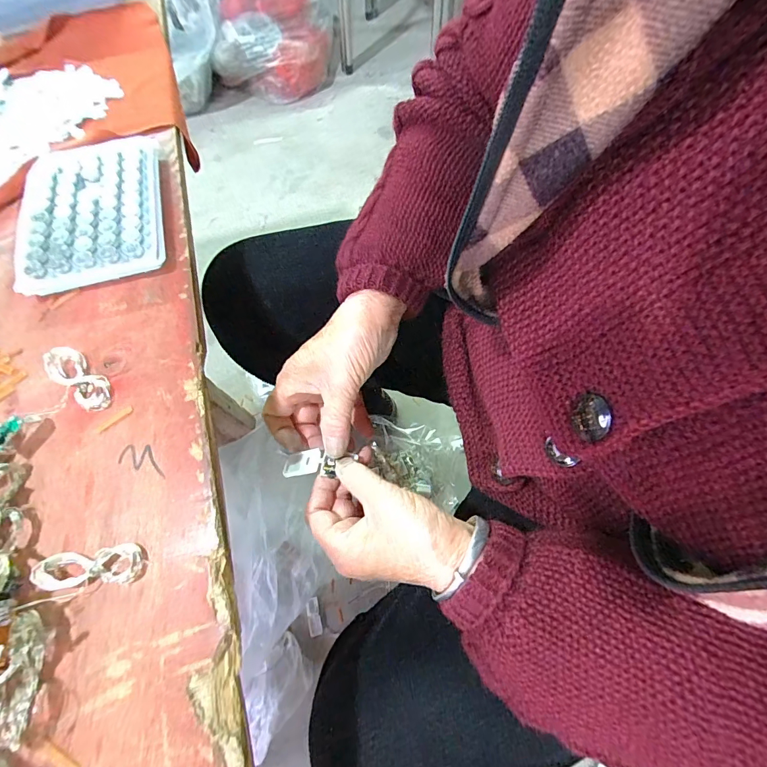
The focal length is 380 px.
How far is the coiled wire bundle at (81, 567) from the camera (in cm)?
19.1
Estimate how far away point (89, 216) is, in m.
0.27
